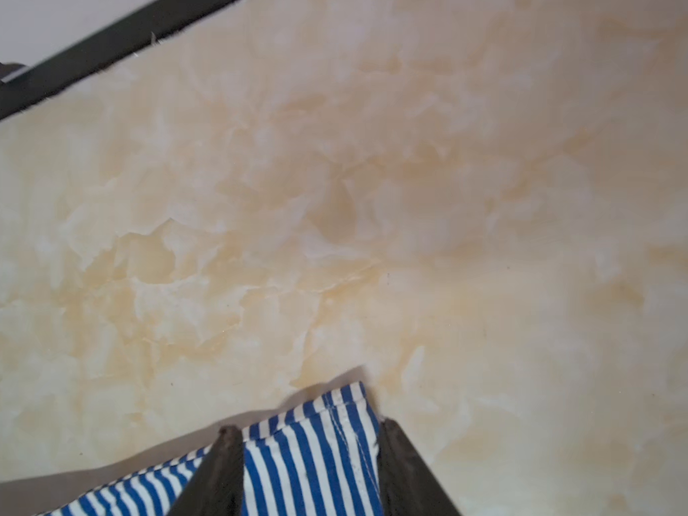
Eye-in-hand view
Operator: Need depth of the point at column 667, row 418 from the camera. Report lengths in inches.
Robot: 5.5 inches
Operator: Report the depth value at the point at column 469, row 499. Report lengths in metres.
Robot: 0.148 metres
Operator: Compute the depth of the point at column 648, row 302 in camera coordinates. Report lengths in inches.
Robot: 5.6 inches
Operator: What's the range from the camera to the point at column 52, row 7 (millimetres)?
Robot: 176 millimetres
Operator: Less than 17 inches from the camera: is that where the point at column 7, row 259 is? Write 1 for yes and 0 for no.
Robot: 1
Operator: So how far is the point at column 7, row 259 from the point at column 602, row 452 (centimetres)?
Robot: 30.5 centimetres
